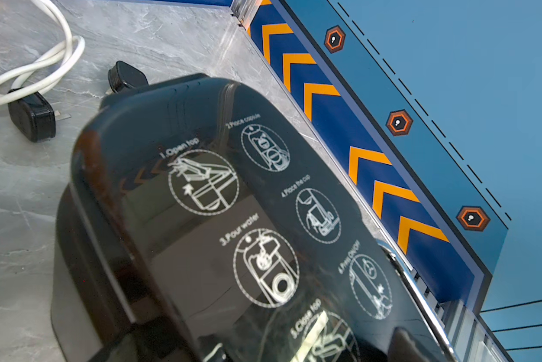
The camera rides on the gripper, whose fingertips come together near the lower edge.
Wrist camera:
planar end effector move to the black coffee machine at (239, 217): 0.3 in left / 1.2 in up
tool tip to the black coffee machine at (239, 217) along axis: 0.9 in
